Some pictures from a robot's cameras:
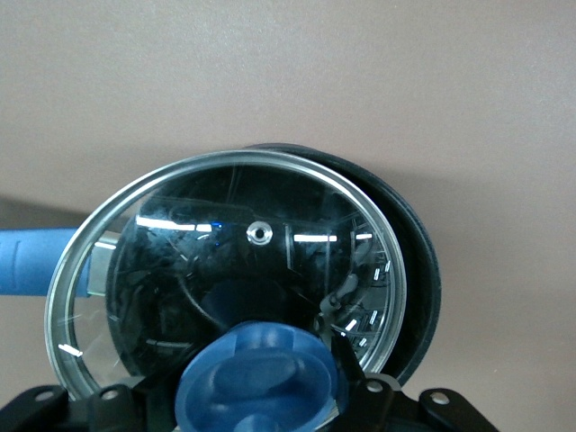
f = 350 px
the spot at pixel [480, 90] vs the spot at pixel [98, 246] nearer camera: the spot at pixel [98, 246]
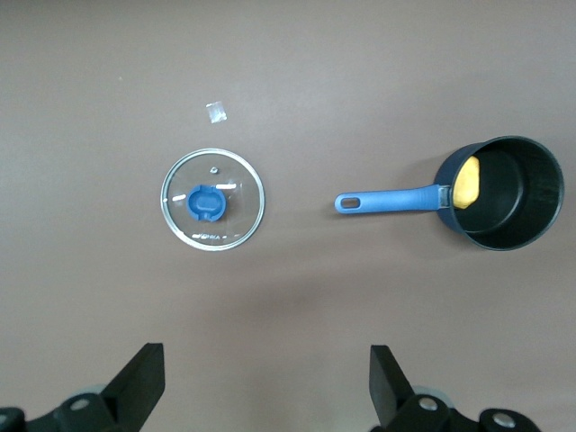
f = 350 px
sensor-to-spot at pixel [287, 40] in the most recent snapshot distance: 0.542m
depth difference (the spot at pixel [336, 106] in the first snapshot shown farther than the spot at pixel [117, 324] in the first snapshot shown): 0.060m
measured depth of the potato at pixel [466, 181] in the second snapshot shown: 0.545m
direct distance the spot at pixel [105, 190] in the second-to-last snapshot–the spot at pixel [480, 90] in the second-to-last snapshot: 0.259m
